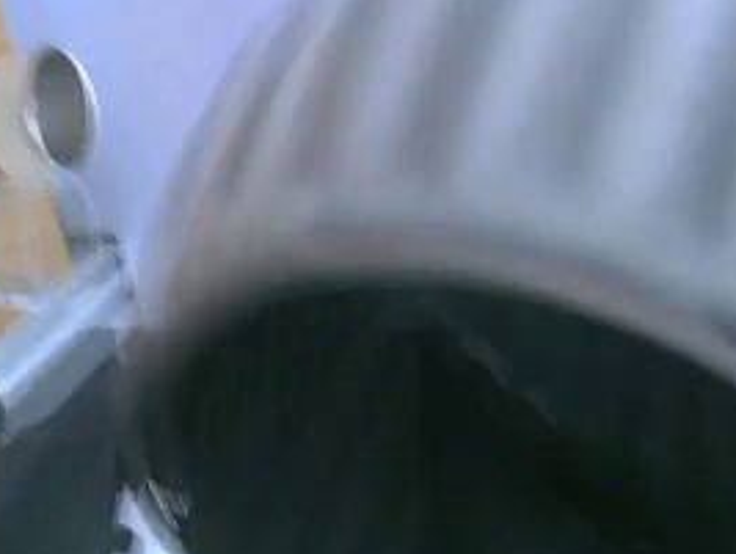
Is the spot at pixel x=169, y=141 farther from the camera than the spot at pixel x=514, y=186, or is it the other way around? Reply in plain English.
The spot at pixel x=169, y=141, I'd say.
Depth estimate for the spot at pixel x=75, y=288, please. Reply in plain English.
Close to 80.7 cm.
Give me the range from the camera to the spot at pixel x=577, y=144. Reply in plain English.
9.2 cm or so.
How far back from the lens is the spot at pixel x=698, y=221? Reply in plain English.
It's roughly 8.9 cm from the lens.
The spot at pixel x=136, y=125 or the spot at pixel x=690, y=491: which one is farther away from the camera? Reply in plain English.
Farther: the spot at pixel x=136, y=125
